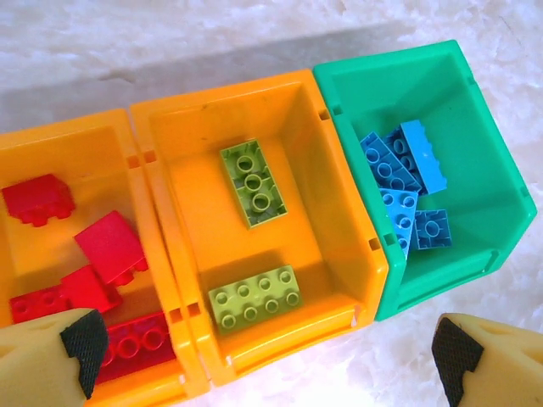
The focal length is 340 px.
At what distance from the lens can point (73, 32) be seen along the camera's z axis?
27.9 cm

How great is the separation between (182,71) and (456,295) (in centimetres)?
31.1

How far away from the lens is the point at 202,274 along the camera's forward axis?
0.25 meters

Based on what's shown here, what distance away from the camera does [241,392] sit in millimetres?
247

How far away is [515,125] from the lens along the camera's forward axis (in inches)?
13.53

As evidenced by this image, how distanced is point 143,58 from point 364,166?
21.0 cm

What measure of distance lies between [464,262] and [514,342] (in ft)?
0.67

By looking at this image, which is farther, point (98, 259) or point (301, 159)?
point (301, 159)

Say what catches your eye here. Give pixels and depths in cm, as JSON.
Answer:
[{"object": "green bin", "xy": [484, 136], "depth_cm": 24.1}]

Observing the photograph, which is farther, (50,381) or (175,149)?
(175,149)

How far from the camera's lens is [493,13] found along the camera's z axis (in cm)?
37.1

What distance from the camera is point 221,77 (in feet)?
0.97

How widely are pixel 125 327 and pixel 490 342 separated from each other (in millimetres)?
212

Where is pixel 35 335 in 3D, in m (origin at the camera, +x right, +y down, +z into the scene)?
(-0.052, 0.029, 0.074)

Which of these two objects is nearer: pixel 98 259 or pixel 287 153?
pixel 98 259

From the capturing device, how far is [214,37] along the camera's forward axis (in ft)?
0.99

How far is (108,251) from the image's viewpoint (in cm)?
21.7

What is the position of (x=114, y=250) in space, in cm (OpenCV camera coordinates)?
(-9.9, 2.9, 21.8)
